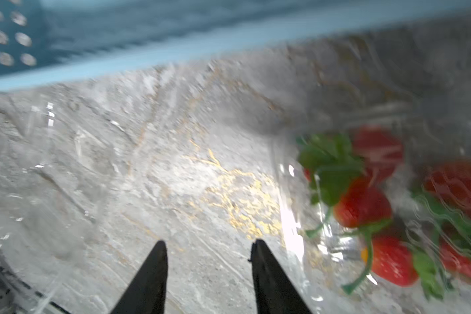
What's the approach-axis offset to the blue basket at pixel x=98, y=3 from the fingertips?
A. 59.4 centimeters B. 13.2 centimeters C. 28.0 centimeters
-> B. 13.2 centimeters
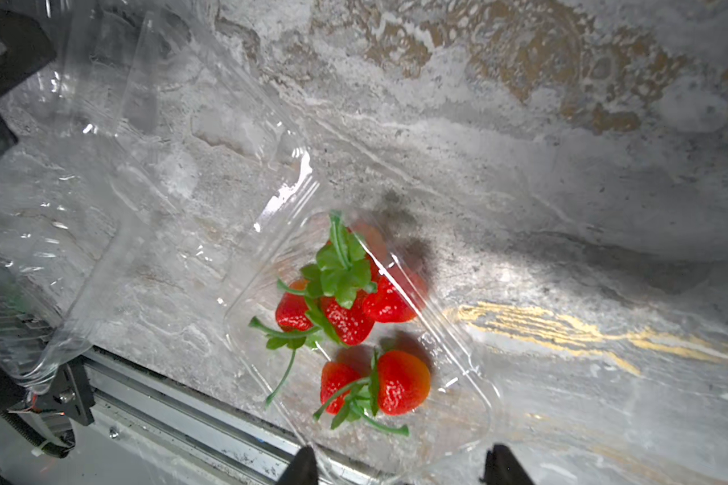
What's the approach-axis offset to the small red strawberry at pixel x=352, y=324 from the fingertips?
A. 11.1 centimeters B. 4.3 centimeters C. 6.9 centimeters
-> C. 6.9 centimeters
